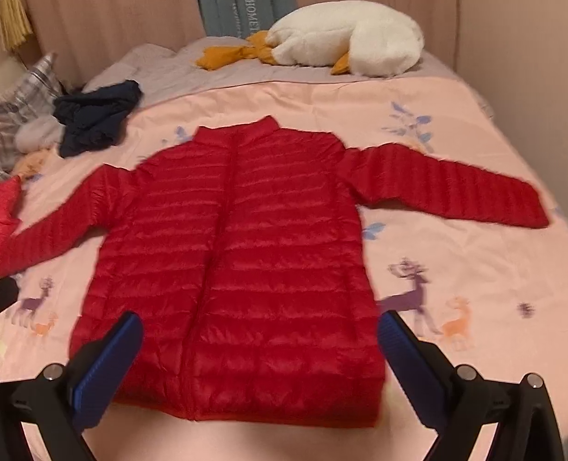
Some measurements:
**Question:** So how far away from us is the point at (410, 208) in this picture?
**Answer:** 43.2cm

**Question:** Distance between the point at (65, 215) and the point at (276, 227) please
**Answer:** 45.7cm

**Question:** Does the camera see the point at (159, 148) from a shorter distance than the point at (432, 240)?
**Answer:** no

**Question:** camera to the point at (65, 215) distance pls
**Answer:** 47.3cm

